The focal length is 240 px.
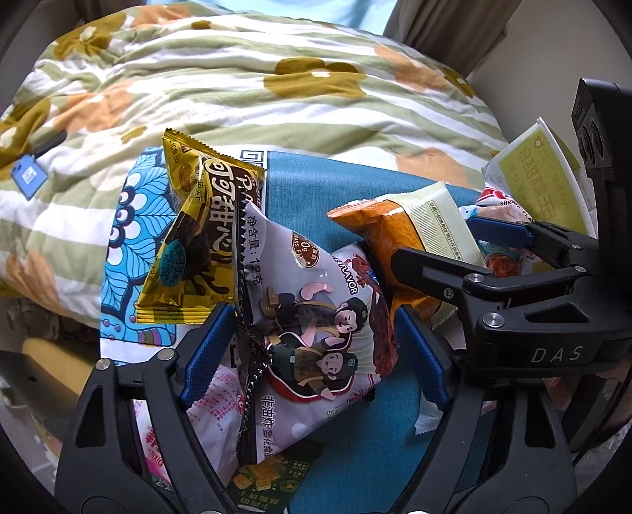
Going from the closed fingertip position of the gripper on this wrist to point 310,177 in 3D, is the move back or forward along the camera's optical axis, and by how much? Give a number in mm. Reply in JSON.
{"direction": "forward", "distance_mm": 66}

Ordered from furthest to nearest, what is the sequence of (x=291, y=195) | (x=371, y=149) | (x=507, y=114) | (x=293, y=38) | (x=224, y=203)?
(x=507, y=114) → (x=293, y=38) → (x=371, y=149) → (x=291, y=195) → (x=224, y=203)

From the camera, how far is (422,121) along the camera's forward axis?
1.760ft

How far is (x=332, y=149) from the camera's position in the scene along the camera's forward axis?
0.42m

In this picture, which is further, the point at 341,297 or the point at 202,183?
the point at 202,183

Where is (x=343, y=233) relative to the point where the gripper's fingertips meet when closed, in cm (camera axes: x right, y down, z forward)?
(2.0, -4.2, 5.5)

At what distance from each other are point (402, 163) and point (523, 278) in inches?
16.83

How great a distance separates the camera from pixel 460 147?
1.875ft

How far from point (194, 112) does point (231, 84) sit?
0.388 feet

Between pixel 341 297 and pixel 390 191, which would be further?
pixel 390 191

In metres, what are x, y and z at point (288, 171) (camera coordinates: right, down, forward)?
(-0.023, -0.058, 0.194)

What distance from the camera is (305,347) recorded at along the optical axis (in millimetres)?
78

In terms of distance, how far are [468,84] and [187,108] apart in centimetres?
115.3

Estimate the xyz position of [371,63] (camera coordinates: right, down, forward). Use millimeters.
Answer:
(159, -523, 560)

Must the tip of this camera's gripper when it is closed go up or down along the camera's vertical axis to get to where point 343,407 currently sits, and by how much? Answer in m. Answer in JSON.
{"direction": "down", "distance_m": 0.028}

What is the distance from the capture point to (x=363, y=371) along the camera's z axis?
0.08m

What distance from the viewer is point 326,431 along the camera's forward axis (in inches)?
5.13

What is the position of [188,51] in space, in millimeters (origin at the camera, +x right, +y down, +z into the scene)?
(-339, -508, 427)

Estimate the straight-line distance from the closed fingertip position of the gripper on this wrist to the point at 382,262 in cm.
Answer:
4.8

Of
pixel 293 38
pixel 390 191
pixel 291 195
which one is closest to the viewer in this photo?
pixel 291 195

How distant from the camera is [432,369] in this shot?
0.217 feet

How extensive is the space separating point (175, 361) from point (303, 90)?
54.8 cm

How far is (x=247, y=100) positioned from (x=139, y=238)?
412 mm

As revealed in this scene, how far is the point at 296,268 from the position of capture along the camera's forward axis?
8.0 cm

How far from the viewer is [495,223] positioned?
0.14 m

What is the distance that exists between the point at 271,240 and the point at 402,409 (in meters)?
0.17
